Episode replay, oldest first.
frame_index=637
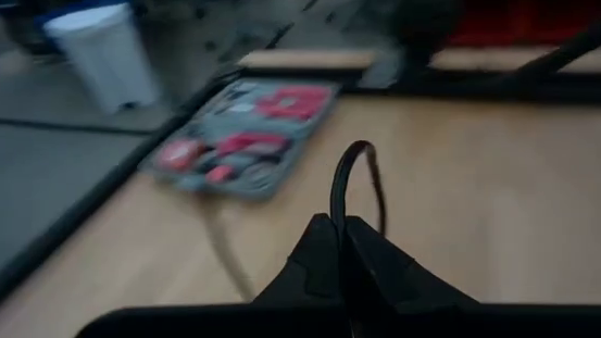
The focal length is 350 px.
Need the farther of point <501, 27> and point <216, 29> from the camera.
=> Point <216, 29>.
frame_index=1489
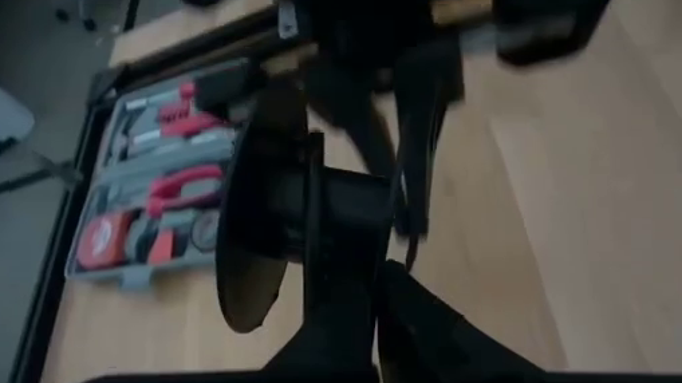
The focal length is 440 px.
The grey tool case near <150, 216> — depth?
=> About 0.44 metres.
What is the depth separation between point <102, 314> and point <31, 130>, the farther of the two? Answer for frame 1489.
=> About 1.81 metres.
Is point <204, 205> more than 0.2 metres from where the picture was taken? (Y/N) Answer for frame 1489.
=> Y.
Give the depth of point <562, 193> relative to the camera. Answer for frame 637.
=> About 0.36 metres.
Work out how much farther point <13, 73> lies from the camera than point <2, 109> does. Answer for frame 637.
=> About 0.68 metres.
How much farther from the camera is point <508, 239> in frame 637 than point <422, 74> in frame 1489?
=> 0.15 metres.
